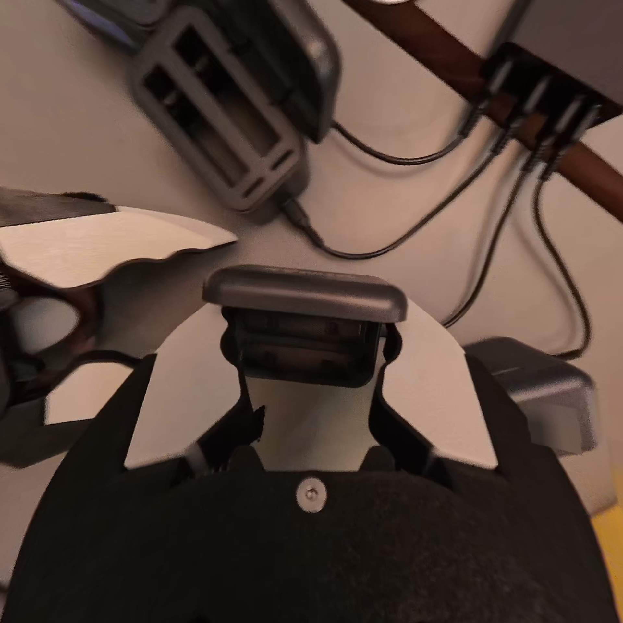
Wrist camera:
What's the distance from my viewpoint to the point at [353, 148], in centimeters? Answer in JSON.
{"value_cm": 15.9}
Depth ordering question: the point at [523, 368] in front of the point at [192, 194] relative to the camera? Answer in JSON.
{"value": true}
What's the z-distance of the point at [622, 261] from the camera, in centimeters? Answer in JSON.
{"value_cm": 16.7}
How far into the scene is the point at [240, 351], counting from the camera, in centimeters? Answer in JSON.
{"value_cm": 12.6}
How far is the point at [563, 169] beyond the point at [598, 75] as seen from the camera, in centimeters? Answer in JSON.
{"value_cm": 3.3}
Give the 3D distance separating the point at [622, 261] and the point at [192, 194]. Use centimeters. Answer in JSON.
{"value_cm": 27.8}
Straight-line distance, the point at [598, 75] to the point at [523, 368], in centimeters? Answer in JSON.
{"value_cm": 14.5}
